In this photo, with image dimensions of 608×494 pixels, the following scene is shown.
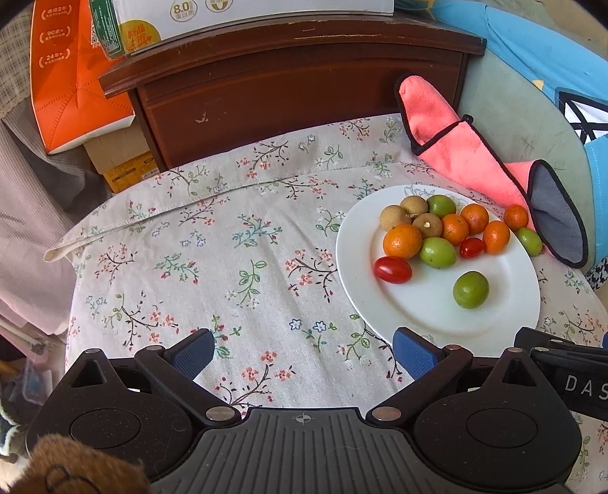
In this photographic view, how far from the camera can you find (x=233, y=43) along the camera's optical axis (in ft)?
0.69

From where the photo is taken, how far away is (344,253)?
231 mm

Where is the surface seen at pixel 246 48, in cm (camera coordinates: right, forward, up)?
(-5.8, 21.9, 21.3)

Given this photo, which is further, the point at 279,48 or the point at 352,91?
the point at 352,91

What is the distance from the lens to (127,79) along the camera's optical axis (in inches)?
7.82

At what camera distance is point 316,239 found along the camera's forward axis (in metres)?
0.26

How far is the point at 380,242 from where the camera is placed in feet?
0.82

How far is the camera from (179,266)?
251 mm

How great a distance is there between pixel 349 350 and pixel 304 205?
0.16 metres

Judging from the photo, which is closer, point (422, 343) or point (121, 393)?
point (121, 393)

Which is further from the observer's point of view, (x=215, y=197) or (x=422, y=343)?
(x=215, y=197)

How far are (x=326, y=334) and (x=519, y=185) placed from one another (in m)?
0.28

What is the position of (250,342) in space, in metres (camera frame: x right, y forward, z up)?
(-0.042, 0.209, -0.061)

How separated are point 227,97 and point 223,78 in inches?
0.99

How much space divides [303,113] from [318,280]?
0.696 feet

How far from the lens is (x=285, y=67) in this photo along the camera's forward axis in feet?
0.85

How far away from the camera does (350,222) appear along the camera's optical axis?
0.25m

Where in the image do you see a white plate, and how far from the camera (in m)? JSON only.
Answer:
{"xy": [494, 326], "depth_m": 0.192}

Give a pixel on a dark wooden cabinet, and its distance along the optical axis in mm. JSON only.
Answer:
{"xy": [296, 95], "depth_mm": 291}
